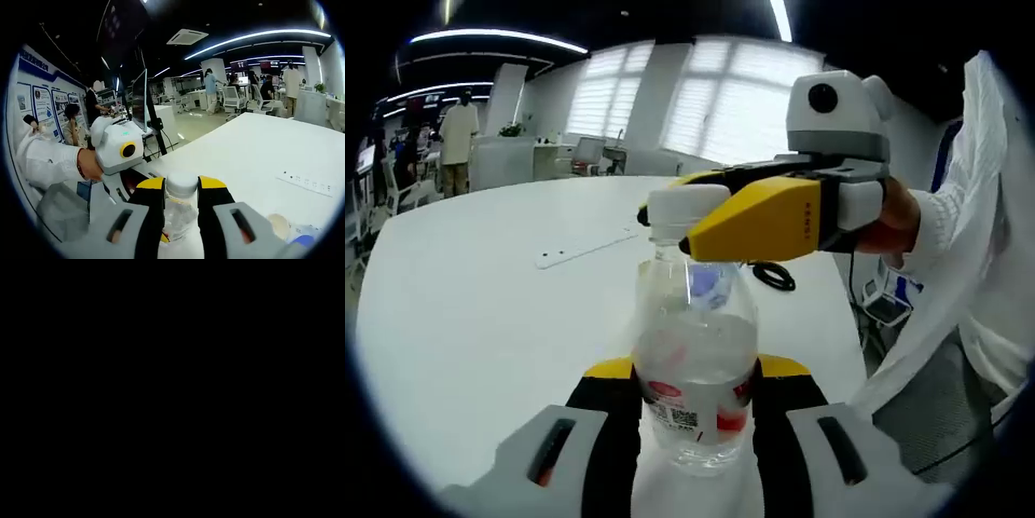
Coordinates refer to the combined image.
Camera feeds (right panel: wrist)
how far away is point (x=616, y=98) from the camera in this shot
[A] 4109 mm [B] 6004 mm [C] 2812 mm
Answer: C
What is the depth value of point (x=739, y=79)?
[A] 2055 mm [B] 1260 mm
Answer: A
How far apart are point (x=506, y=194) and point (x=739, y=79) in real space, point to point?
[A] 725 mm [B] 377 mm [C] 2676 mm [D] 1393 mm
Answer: C
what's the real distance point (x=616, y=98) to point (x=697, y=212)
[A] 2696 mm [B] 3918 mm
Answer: B
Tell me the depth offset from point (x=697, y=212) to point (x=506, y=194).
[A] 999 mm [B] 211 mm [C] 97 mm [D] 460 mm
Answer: D
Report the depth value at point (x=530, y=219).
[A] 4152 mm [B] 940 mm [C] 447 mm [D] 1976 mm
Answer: C
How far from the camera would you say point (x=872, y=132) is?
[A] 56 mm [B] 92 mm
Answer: B
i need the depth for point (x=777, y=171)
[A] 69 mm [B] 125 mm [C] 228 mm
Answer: B
